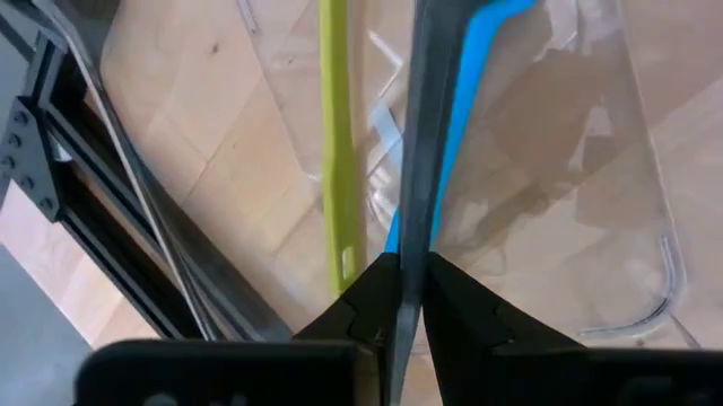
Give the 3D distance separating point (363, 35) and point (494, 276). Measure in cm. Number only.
11.6
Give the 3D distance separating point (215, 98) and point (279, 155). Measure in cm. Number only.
4.5
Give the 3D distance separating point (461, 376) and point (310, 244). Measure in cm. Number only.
13.3
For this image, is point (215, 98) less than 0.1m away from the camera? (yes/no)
no
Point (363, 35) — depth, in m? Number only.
0.151
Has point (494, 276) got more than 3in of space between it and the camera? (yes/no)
yes
